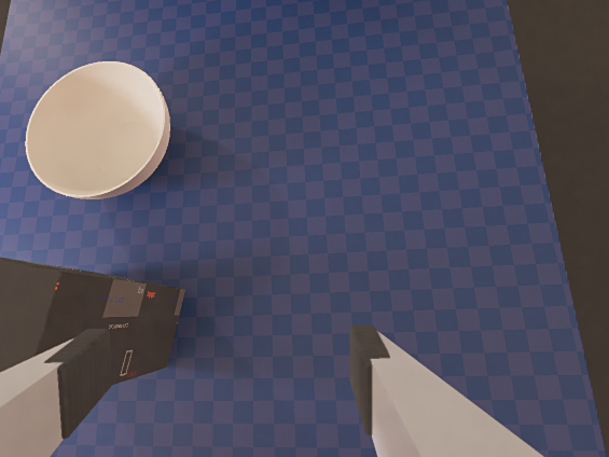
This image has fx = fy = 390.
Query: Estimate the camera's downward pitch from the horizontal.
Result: 77°
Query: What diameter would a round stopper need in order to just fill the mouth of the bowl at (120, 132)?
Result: 186mm
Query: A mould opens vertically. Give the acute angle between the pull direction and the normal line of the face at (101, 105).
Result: 48°
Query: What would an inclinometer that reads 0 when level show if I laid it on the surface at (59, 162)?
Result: 57°
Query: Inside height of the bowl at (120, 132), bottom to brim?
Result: 76mm
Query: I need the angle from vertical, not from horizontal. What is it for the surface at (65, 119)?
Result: 31°
